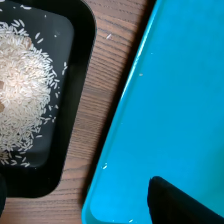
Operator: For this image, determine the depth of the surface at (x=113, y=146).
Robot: 25.3 centimeters.
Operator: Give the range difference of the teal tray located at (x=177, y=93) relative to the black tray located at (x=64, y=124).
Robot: 5.9 centimeters.
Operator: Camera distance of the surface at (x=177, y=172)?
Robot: 30.4 centimeters.
